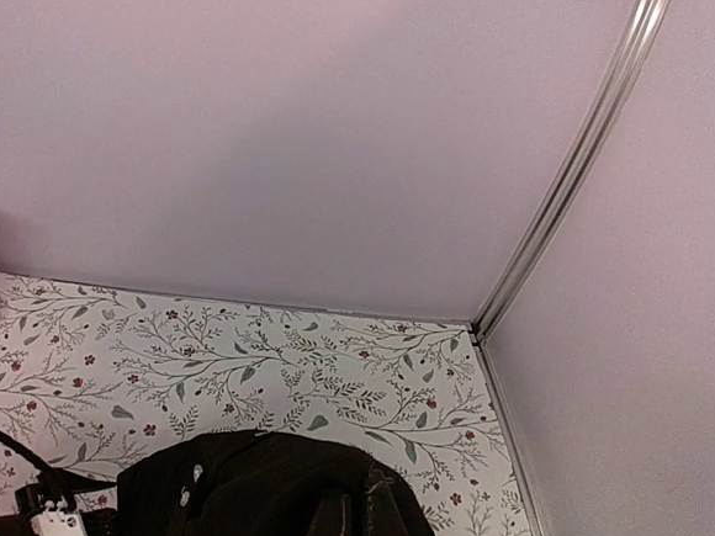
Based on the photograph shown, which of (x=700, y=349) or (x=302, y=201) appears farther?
(x=302, y=201)

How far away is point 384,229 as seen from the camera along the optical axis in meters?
0.603

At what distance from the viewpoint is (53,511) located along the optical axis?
0.220 metres

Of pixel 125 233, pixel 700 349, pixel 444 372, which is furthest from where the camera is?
pixel 444 372

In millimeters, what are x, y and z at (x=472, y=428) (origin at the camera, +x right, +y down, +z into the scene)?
(169, 234, 570)

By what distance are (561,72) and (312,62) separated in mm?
319

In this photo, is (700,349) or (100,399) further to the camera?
(100,399)

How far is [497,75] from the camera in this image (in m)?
0.465

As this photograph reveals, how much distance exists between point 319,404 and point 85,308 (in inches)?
15.16

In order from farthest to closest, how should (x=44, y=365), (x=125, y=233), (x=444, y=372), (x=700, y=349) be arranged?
1. (x=444, y=372)
2. (x=125, y=233)
3. (x=44, y=365)
4. (x=700, y=349)

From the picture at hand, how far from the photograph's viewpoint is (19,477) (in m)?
0.338

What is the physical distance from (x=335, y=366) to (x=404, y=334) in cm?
14.2

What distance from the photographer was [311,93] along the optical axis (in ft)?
1.509

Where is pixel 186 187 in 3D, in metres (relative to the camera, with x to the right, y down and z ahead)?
(-0.226, -0.107, 0.519)

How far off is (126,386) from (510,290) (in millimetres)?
614

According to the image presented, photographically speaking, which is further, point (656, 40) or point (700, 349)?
point (656, 40)

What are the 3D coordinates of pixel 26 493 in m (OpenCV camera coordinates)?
(-0.274, 0.186, 0.236)

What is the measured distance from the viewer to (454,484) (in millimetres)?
494

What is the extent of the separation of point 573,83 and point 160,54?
1.700 feet

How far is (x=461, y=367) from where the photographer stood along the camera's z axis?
0.654 meters

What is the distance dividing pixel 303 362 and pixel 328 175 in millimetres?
265

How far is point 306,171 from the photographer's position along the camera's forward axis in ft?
1.734

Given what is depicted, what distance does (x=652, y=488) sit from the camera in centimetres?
34.5
